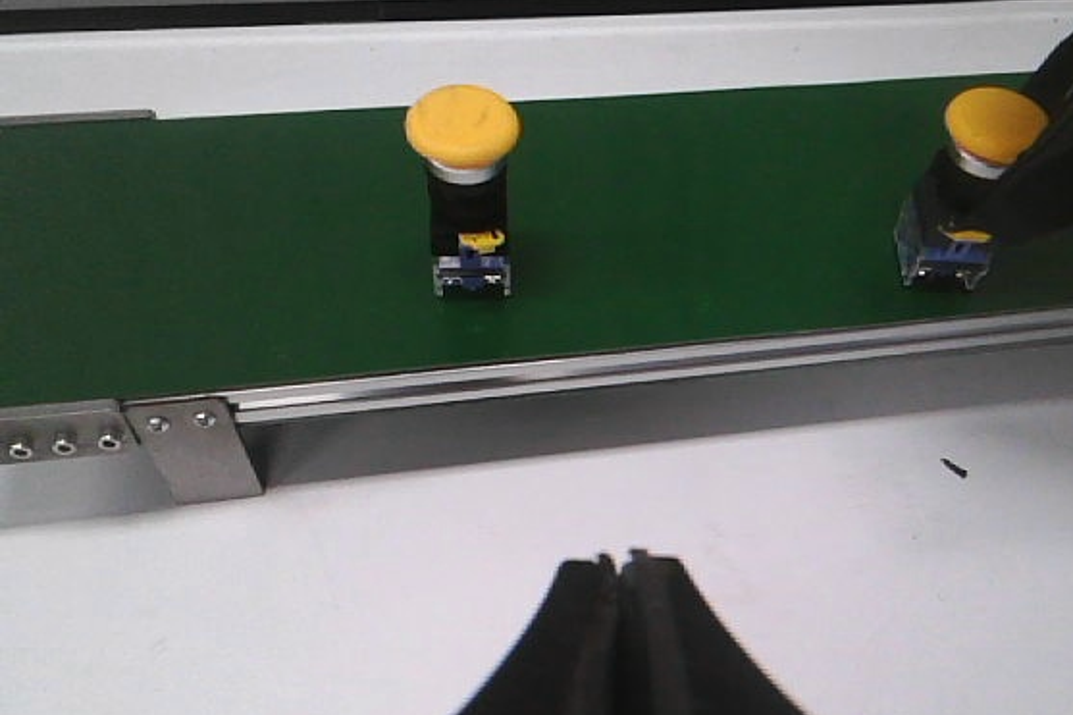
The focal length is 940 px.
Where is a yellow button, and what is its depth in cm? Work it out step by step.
Location: (465, 128)
Edge pixels: (405, 126), (519, 126)
Size in the image = 519 − 405 = 114 px
True size ≈ 3.7 cm
Depth = focal length × true size ÷ size in the image = 940 × 3.7 ÷ 114 = 30.5 cm
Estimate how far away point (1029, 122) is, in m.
0.34
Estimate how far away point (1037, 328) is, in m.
0.40
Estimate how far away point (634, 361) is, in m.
0.36
